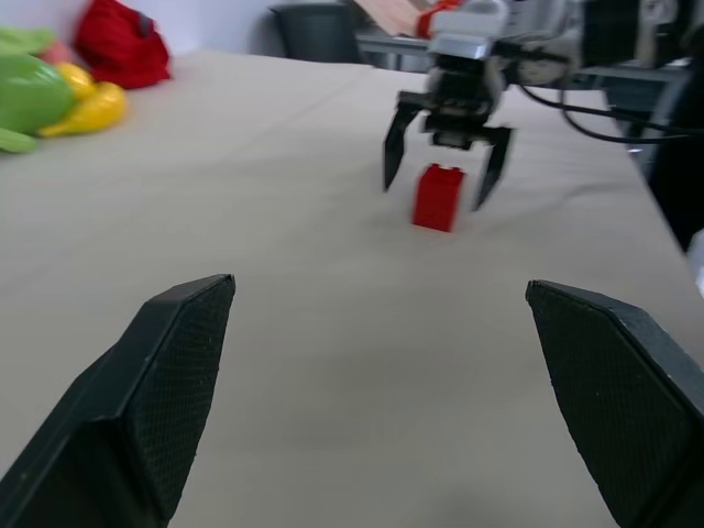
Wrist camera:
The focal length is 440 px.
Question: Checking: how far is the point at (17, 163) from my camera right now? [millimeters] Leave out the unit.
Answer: 418

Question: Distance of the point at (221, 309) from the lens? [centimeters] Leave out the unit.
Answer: 9.3

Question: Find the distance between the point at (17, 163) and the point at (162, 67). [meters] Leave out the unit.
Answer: 0.341

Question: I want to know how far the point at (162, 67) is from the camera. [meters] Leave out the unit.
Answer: 0.682

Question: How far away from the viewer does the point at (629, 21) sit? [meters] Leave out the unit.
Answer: 0.283

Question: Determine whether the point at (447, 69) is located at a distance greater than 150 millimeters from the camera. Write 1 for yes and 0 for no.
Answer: 1

